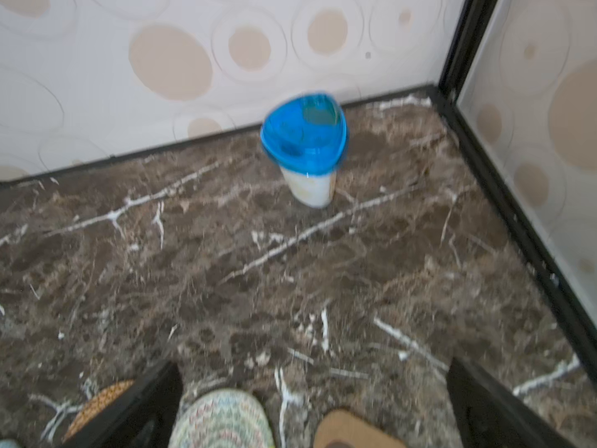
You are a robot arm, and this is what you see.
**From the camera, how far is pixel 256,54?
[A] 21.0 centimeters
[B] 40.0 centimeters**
[B] 40.0 centimeters

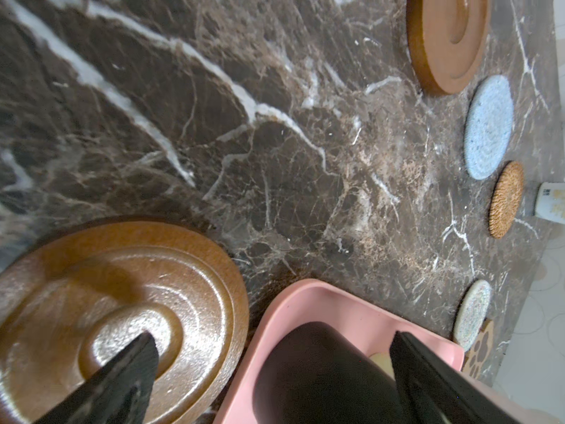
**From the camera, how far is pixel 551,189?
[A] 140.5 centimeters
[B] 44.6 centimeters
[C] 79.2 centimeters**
[B] 44.6 centimeters

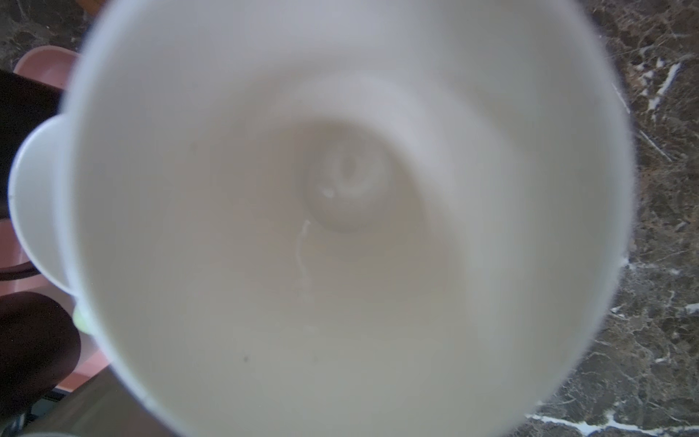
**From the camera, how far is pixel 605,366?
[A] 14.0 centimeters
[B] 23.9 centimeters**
[B] 23.9 centimeters

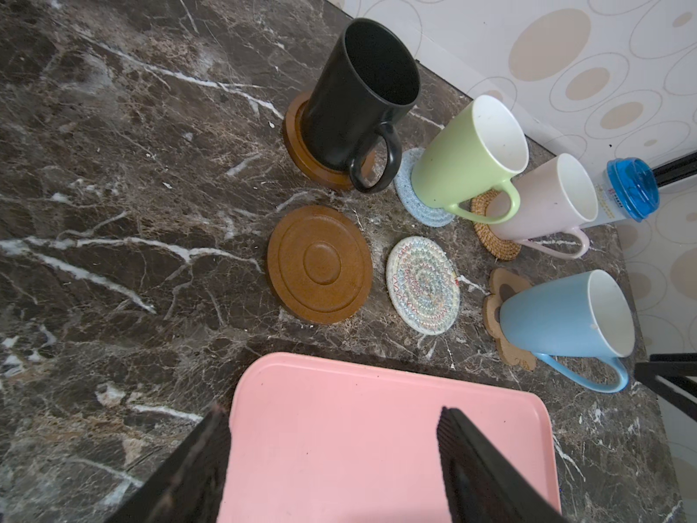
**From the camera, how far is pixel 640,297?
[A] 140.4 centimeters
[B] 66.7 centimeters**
[B] 66.7 centimeters

